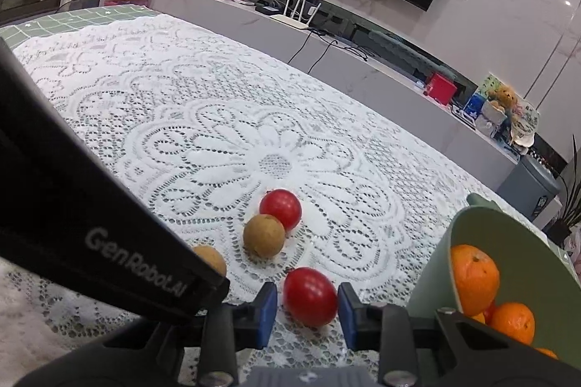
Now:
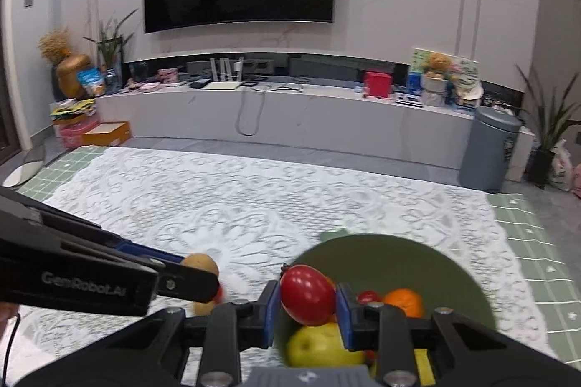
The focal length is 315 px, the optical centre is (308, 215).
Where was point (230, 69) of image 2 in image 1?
[303, 10]
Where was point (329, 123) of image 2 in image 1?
[380, 103]
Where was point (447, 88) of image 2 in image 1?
[503, 123]
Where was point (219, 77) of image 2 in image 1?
[288, 13]
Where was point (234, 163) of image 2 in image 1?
[311, 81]
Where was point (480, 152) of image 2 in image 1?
[512, 196]
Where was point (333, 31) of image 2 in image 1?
[420, 20]
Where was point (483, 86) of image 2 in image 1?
[535, 139]
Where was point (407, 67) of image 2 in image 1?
[475, 87]
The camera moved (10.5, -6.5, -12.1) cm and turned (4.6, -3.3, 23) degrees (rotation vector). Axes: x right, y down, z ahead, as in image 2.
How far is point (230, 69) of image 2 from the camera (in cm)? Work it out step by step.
Match in image 1: (303, 10)
Lens distortion: too large to triangulate
Estimated depth ≈ 170.8 cm
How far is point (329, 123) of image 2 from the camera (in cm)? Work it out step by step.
Match in image 1: (380, 103)
Lens distortion: too large to triangulate
Estimated depth ≈ 160.5 cm
